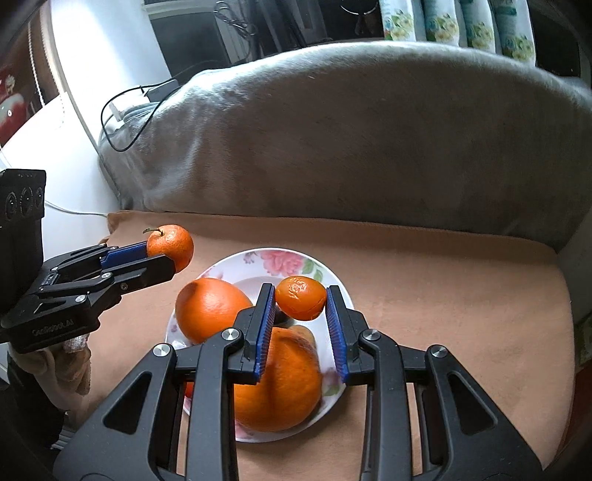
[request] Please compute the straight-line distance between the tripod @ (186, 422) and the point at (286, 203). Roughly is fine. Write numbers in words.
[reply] Tripod not found.
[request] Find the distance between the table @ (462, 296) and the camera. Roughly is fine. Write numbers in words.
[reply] Sixteen centimetres.
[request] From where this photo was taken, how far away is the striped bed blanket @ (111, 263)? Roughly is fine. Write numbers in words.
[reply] Not found.
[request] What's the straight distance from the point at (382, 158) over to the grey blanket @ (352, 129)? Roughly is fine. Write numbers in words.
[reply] Four centimetres.
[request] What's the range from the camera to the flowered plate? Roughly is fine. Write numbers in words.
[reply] Eighteen centimetres.
